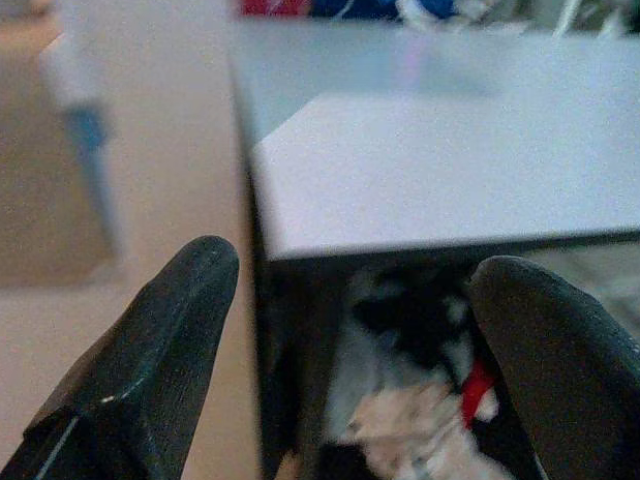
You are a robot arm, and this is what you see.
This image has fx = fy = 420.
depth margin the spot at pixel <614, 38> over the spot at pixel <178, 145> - 55.6 centimeters
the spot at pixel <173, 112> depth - 27.2 centimeters
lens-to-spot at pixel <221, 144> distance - 29.2 centimeters
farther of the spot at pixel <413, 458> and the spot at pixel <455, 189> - the spot at pixel <413, 458>
